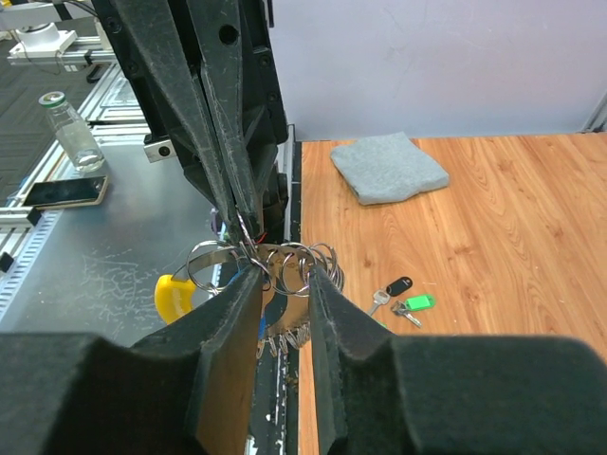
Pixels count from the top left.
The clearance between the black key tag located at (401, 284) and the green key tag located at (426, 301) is 16 millimetres.
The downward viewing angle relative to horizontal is 50°.
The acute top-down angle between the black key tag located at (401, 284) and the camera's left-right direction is 33°.
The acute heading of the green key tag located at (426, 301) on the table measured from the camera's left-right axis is 11°.
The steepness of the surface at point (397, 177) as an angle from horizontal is 5°.
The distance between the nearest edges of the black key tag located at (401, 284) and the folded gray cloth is 164 millimetres.
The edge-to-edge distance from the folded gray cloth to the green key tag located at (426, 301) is 201 millimetres.
